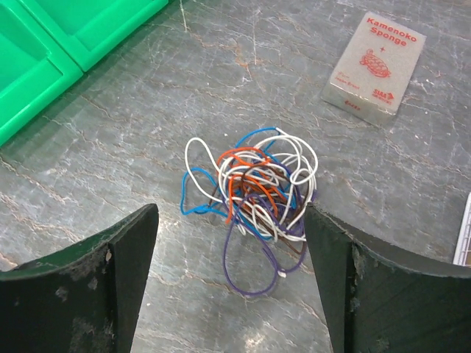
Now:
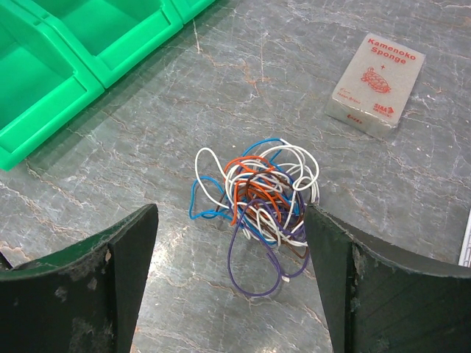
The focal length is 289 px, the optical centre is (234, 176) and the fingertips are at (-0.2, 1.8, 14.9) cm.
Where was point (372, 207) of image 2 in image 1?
[370, 198]
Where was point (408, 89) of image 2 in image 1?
[408, 73]
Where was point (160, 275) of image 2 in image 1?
[150, 273]
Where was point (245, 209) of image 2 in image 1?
[240, 204]
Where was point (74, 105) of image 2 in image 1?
[50, 90]
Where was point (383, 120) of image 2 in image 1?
[382, 106]
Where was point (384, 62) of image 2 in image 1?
[384, 43]
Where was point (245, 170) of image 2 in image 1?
[239, 162]
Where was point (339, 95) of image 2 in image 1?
[337, 79]
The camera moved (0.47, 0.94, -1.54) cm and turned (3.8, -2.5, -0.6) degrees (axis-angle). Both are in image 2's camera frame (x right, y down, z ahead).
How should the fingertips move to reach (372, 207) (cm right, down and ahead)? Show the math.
Same point in image 1: (370, 198)
Lens distortion: small
Without the rotation = (370, 198) rotated by (-3.8, 2.5, 0.6) degrees = (386, 220)
Shift in x = 386 - 372 = 14 px
Pixels from centre = 386 - 234 = 152 px
Depth = (focal length * move right - pixels from centre * move ahead) / shift = (289 * 0.47 - 152 * (-1.54)) / 14 = (135.83 - (-234.08)) / 14 = 369.91 / 14 = 26.4 cm
Right of the camera: about 12.8 cm
Down from the camera: about 2.8 cm
Offset = (right, down, depth) - fingertips = (12.8, 2.8, 26.4) - (-0.2, 1.8, 14.9) = (13.0, 1.0, 11.5) cm
Would closing now pinch that exact spot? no
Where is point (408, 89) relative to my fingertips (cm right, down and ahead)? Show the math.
Same point in image 1: (408, 73)
Lens distortion: small, but the shift is too small to rely on once the turn is undone
Depth by eye: about 29.1 cm
Right of the camera: about 17.8 cm
Down from the camera: about -9.0 cm
Offset = (right, down, depth) - fingertips = (17.8, -9.0, 29.1) - (-0.2, 1.8, 14.9) = (18.0, -10.8, 14.2) cm
Would closing now pinch that exact spot? no
